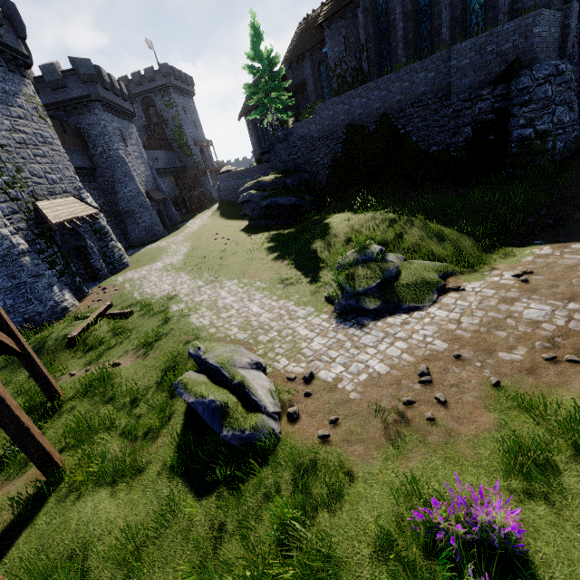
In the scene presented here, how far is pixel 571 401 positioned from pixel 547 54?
16.5 m

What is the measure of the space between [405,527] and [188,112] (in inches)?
2652

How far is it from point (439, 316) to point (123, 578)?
8.23 metres

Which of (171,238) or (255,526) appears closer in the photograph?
(255,526)

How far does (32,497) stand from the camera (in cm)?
528

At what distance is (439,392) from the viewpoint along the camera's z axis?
5.76m

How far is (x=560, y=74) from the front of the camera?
12094 millimetres

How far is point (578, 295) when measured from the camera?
7.07m

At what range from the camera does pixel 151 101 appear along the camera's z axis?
51844 mm

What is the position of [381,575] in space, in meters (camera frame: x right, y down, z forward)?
(1.06, 3.29, 3.33)

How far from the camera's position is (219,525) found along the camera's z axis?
14.4 ft

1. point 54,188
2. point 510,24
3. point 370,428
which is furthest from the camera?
point 54,188

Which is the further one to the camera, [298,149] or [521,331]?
[298,149]

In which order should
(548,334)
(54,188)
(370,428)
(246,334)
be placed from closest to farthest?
(370,428)
(548,334)
(246,334)
(54,188)

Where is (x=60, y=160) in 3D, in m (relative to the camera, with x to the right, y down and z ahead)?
(-15.62, -8.78, 19.72)

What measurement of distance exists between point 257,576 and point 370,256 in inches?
341

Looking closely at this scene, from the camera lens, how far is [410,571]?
330 cm

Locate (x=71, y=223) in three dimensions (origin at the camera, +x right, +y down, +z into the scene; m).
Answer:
(-14.27, -4.34, 18.91)

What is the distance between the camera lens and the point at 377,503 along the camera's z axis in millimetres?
4082

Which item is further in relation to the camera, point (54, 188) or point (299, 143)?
point (299, 143)

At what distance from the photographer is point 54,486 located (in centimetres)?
534

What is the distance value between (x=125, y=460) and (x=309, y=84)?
117ft

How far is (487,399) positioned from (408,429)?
163 cm
